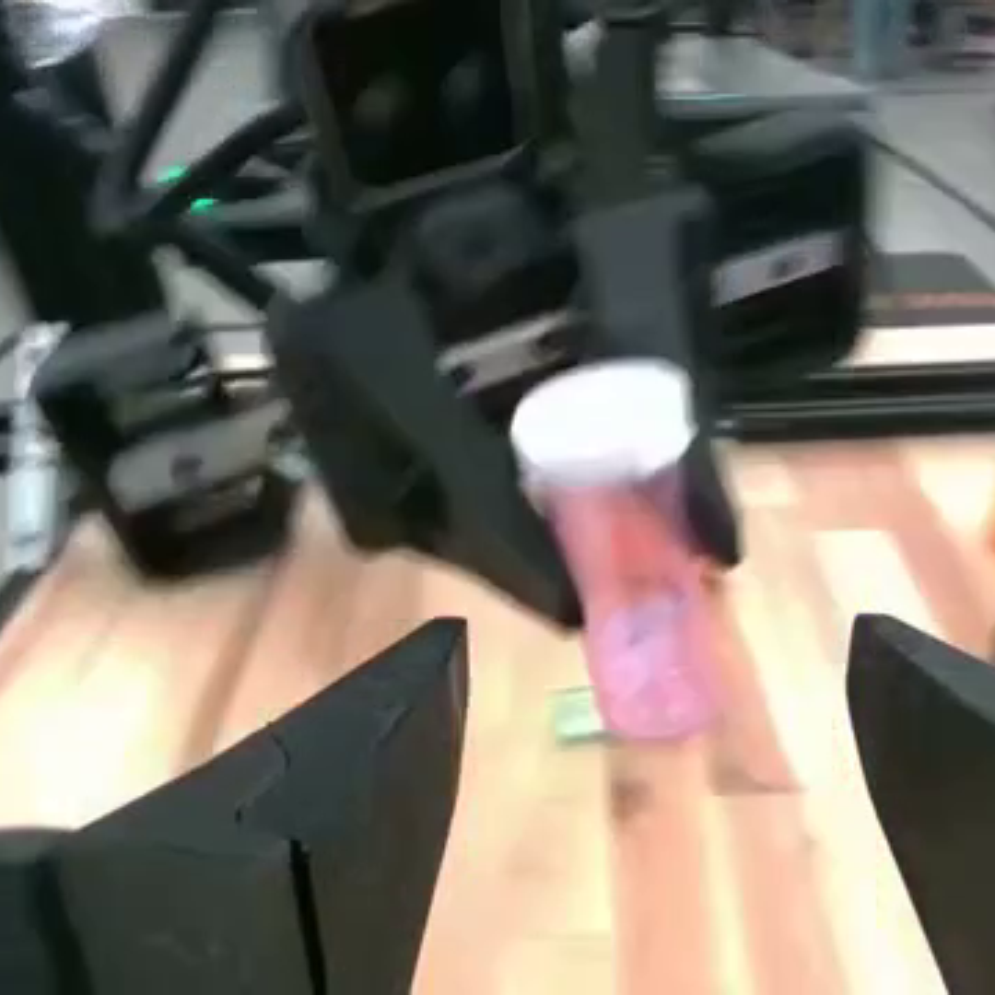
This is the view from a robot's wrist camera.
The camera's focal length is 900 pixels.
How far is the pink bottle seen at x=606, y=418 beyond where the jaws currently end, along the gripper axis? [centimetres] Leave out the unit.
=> 2.9
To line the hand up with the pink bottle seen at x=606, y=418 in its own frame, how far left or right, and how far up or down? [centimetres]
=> 0.7 to the left, then 2.2 up
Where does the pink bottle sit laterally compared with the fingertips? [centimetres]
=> 0.7 to the left
